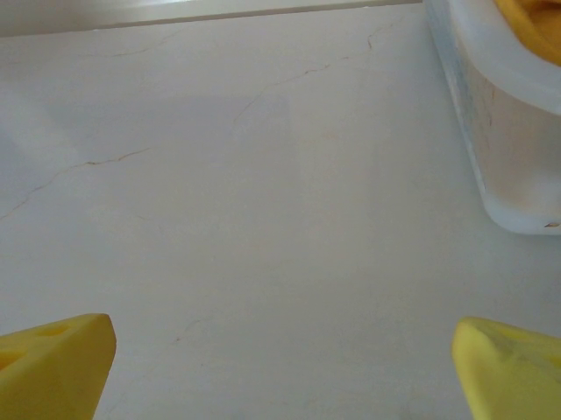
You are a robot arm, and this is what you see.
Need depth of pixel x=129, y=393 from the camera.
about 15.2 cm

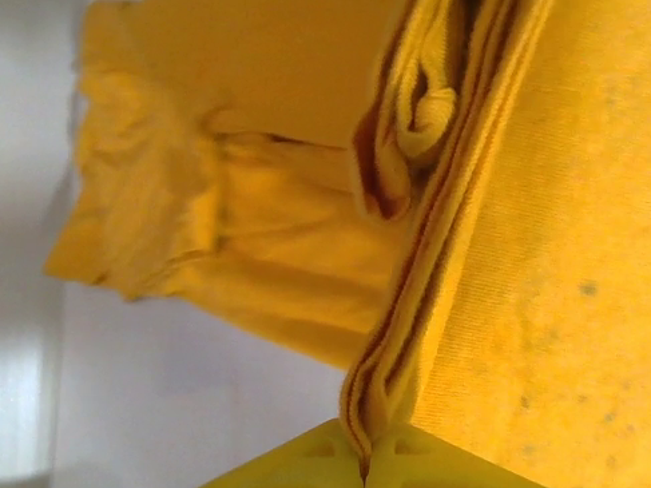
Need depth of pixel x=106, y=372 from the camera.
about 43.9 cm

